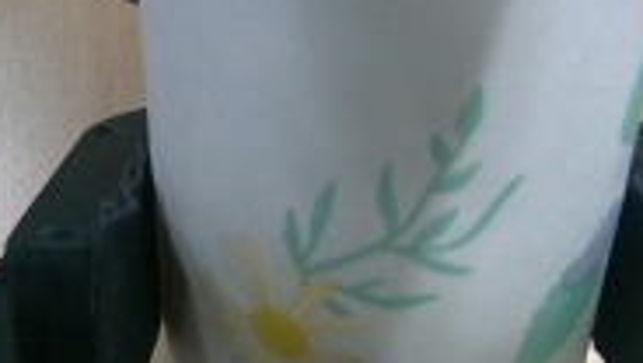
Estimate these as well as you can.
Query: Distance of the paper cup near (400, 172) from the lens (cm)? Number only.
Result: 6.3
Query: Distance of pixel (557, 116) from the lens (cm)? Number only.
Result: 6.3
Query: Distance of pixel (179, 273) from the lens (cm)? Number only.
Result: 8.0
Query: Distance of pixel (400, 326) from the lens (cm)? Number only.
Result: 7.0
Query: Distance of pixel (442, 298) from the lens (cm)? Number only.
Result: 6.9
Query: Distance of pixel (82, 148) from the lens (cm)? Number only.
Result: 8.8
